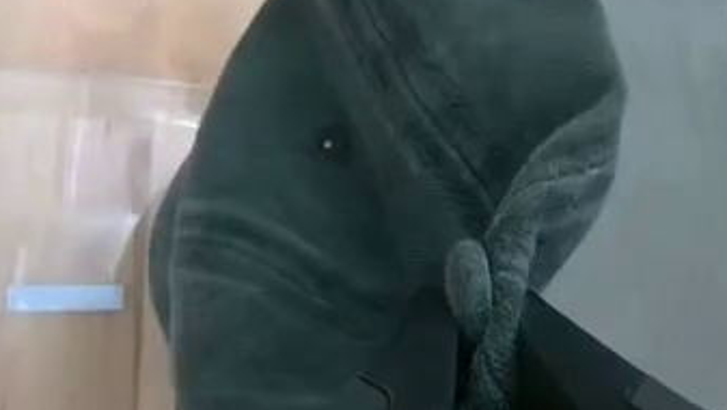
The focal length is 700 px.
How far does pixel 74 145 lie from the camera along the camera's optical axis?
27.6 cm

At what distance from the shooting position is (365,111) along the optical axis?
117 millimetres

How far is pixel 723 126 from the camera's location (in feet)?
5.26

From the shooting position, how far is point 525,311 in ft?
0.30

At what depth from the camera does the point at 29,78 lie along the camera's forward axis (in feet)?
0.90

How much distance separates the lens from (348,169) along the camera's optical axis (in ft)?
0.39

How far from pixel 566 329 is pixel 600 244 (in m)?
1.41

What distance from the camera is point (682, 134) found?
1554 millimetres

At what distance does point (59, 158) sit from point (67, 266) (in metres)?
0.04

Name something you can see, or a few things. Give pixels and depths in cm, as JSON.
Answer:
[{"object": "dark grey hat", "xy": [365, 169], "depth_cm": 11.6}]

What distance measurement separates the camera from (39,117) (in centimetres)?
27.3

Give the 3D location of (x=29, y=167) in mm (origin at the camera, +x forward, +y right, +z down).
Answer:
(268, -124, -14)

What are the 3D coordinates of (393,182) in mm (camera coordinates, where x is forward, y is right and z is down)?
(112, 5, -4)

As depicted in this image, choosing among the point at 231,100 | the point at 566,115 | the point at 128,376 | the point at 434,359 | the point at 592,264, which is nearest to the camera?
the point at 434,359

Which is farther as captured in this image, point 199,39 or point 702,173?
point 702,173

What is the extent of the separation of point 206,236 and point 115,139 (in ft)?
0.58

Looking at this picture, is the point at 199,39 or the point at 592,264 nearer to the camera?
the point at 199,39

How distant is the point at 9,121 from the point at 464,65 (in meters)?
0.21
